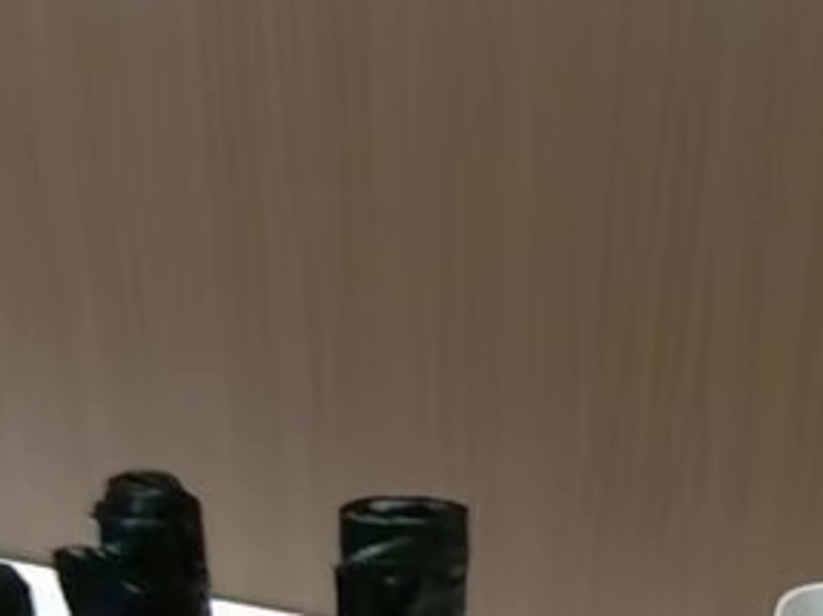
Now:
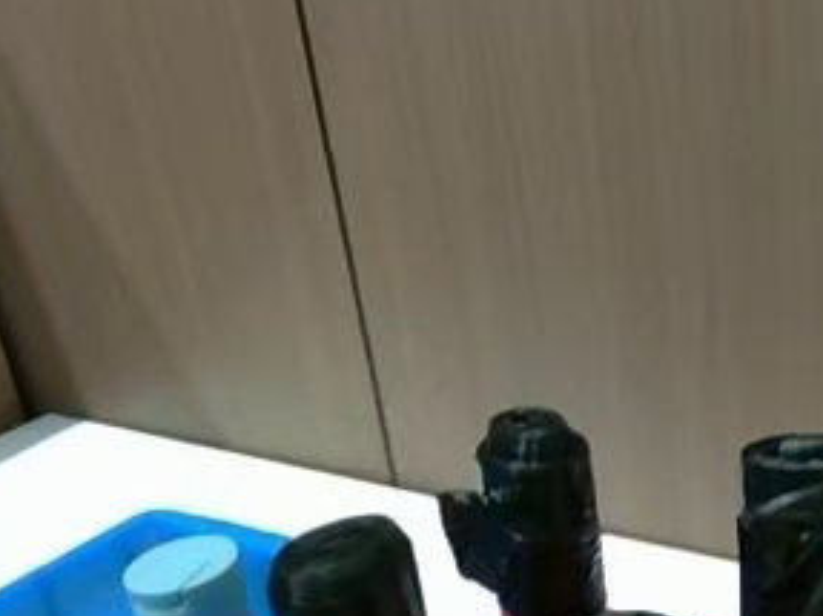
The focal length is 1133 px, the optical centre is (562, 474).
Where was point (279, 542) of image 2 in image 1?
out of view
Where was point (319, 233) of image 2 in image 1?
out of view
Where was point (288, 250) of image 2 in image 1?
out of view
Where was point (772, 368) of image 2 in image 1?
[370, 443]
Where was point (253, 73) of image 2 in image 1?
out of view
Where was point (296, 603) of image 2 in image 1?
out of view
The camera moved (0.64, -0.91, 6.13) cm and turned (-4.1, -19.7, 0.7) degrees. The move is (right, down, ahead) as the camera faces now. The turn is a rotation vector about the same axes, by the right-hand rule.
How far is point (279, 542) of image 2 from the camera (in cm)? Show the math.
Match in image 1: out of view, so can't triangulate
Depth ≈ 52.3 cm
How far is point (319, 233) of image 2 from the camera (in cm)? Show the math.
Match in image 1: out of view, so can't triangulate
Depth ≈ 67.4 cm
